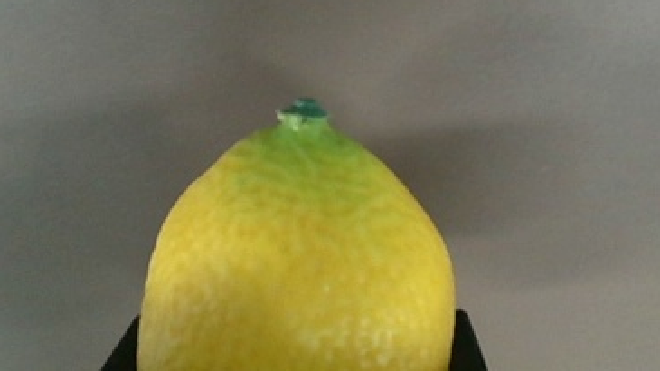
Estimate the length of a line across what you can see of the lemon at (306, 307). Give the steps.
True size ≈ 5.8 cm
Opposite edges: (143, 307), (452, 307)
Size in the image = 452 − 143 = 309 px
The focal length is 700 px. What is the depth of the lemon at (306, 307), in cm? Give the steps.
Distance from the camera = focal length × true size / size in the image = 700 × 5.8 / 309 = 13.1 cm
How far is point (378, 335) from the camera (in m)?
0.12
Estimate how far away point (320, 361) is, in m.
0.12
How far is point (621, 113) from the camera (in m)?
0.19
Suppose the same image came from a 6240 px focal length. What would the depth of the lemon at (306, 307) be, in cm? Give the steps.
Distance from the camera = focal length × true size / size in the image = 6240 × 5.8 / 309 = 117.1 cm
